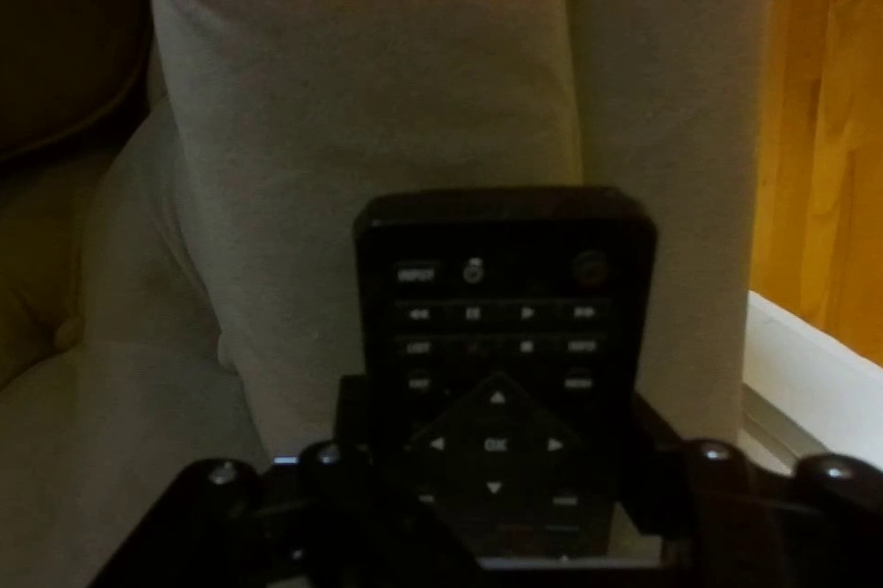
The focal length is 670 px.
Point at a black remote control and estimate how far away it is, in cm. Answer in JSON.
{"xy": [507, 269], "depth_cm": 12.4}
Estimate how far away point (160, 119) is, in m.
0.323
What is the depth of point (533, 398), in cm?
13.8
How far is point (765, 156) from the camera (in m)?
0.976
